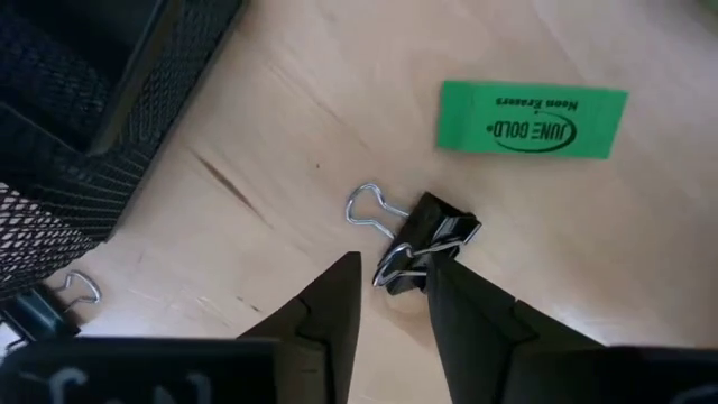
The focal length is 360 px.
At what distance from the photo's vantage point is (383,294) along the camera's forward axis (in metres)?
0.13

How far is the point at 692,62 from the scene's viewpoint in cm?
9.4

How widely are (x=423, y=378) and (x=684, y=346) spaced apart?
0.10m

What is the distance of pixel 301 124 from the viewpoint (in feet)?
0.36

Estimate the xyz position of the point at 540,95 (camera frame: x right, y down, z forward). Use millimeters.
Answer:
(49, -30, 100)

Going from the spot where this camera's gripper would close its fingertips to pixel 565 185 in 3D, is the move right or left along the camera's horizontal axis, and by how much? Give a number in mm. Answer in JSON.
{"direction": "right", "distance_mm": 52}

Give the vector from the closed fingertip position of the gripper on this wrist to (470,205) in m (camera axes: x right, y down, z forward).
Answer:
(0.024, -0.019, 0.006)

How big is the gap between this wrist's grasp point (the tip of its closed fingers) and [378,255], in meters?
0.02

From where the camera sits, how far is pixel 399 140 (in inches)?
4.31

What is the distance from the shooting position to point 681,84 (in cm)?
9.6

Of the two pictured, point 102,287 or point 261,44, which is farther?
point 102,287

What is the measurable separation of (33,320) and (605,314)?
0.722ft

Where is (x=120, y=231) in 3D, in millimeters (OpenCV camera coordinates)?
(-89, 9, 133)

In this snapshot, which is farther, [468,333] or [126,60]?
[126,60]

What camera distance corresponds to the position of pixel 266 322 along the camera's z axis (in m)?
0.07

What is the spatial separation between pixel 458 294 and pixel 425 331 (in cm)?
6.4

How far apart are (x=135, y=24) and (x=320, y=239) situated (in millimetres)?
85

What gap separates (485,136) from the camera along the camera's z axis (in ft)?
0.35

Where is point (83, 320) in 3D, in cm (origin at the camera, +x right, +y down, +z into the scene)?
(-11.8, 4.9, 15.3)

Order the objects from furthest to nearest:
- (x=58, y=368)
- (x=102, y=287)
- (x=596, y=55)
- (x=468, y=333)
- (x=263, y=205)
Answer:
(x=102, y=287), (x=263, y=205), (x=596, y=55), (x=468, y=333), (x=58, y=368)

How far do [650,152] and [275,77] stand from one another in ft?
0.36

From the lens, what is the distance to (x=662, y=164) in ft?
0.34

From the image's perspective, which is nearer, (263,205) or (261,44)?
(261,44)

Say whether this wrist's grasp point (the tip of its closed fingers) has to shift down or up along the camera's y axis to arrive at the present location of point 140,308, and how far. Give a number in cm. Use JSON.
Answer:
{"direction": "down", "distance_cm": 2.2}

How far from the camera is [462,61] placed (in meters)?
0.10

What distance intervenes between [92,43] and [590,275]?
174 mm

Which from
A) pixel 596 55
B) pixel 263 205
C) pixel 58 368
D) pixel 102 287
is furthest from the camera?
pixel 102 287
